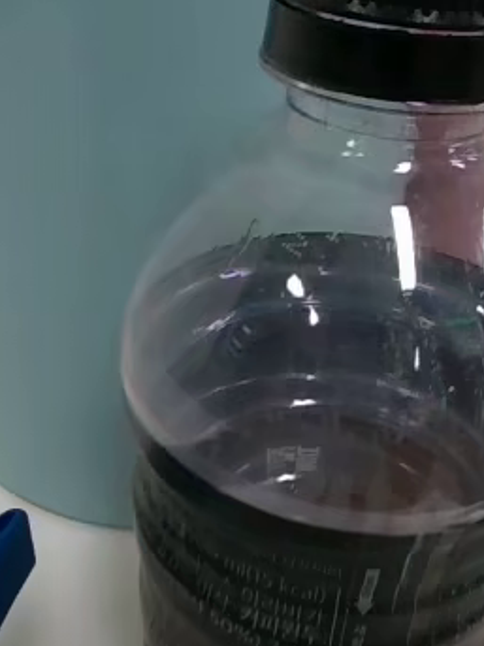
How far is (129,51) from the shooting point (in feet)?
0.473

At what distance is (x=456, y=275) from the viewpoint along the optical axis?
3.51 inches

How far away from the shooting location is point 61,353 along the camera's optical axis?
0.193 m

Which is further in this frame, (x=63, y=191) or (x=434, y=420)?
(x=63, y=191)

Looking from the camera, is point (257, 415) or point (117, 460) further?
point (117, 460)

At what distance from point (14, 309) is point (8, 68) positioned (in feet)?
0.205

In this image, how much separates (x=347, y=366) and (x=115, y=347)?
0.111m

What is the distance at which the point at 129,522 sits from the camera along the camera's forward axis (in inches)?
9.04

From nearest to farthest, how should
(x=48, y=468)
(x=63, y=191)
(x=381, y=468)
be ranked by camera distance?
(x=381, y=468) < (x=63, y=191) < (x=48, y=468)

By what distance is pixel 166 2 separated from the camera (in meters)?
0.138

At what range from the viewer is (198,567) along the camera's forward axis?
0.338 ft

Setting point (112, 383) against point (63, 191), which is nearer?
point (63, 191)

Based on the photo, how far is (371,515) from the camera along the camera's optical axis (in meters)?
0.085

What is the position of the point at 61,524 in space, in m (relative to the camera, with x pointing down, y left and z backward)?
(0.062, 0.055, -0.234)

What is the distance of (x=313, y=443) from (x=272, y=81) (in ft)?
0.297

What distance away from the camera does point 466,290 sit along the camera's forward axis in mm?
89

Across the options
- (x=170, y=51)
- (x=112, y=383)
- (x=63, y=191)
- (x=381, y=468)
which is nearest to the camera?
(x=381, y=468)

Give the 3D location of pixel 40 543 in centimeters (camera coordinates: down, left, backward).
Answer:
(6.6, 6.0, -22.8)

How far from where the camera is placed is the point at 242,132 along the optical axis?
0.511 feet

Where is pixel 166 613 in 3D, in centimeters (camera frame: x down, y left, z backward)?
(4.5, 1.2, -11.7)

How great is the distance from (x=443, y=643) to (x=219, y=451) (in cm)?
4.6

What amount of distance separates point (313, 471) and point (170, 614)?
0.045m

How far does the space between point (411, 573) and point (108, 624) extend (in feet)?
0.453
